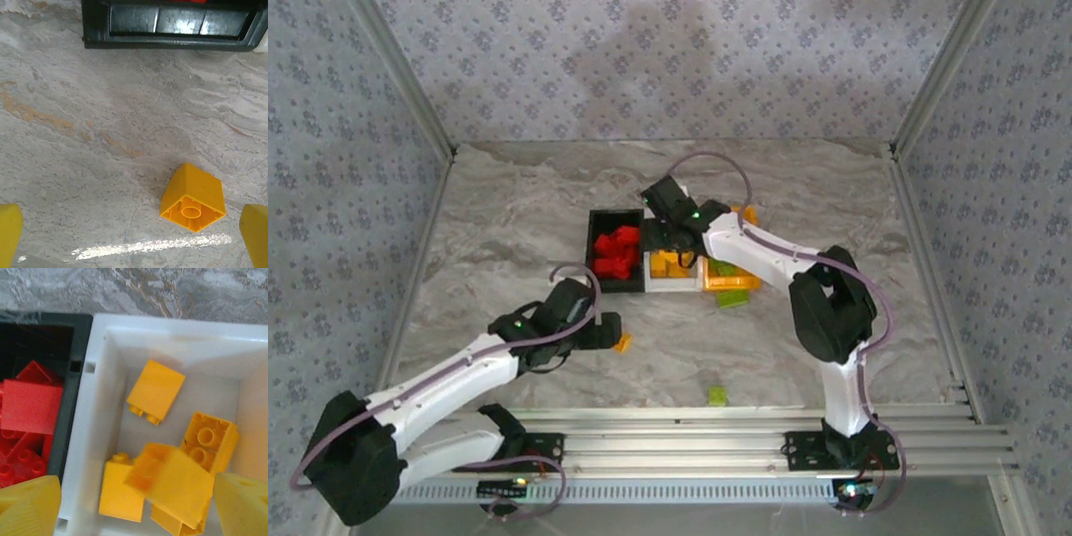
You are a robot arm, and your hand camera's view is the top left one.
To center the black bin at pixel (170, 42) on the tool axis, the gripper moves 2.5 cm to the right and 6.5 cm up.
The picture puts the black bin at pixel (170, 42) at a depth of 13.8 cm.
